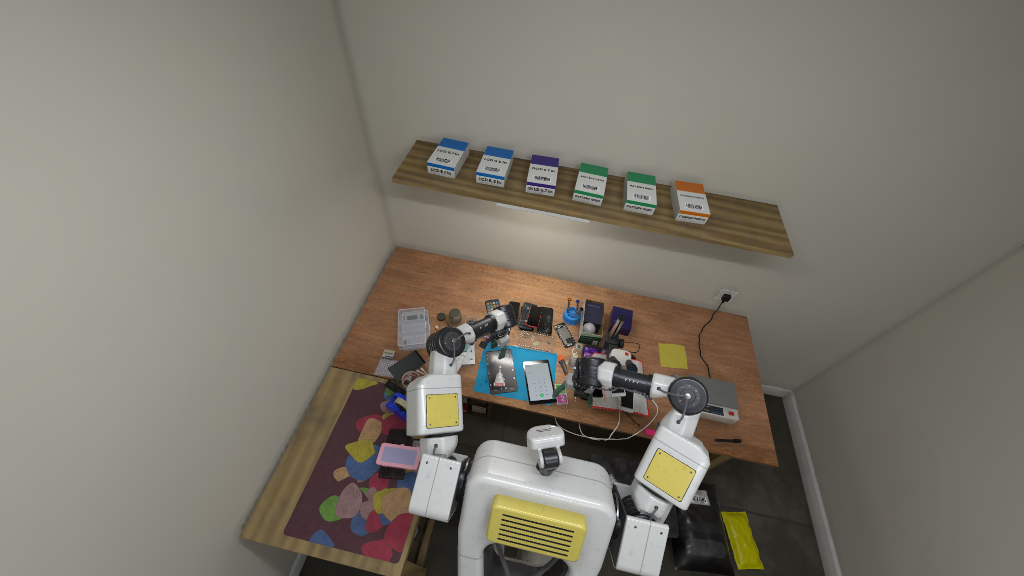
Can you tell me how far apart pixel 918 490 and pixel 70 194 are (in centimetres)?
291.1

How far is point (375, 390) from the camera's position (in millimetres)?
1677

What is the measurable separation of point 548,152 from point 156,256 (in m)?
1.27

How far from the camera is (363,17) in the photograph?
1.32 meters

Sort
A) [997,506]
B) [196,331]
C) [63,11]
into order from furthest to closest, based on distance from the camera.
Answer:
[997,506] > [196,331] > [63,11]

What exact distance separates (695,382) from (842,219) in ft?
3.57

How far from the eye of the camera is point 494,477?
101.8 centimetres

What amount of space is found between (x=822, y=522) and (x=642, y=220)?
80.34 inches

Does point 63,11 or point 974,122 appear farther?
point 974,122

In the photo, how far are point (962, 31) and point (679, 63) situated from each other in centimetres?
71.0

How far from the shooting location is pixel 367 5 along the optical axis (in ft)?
4.24

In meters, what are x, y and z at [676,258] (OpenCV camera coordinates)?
(0.795, -0.142, 1.876)

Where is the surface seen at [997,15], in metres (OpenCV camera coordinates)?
(1.267, -0.711, 1.013)

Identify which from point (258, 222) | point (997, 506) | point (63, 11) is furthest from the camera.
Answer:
point (997, 506)

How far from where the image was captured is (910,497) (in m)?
1.69

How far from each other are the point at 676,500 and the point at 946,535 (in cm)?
143.6

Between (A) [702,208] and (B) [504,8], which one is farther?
(A) [702,208]

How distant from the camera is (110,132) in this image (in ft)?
2.44

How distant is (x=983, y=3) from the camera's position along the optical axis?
100.2 cm

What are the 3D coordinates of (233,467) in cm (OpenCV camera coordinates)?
(-91.6, 59.0, 127.7)

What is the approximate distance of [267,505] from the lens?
1392 millimetres

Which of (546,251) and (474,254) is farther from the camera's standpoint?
(474,254)

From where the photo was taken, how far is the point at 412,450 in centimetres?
151.1
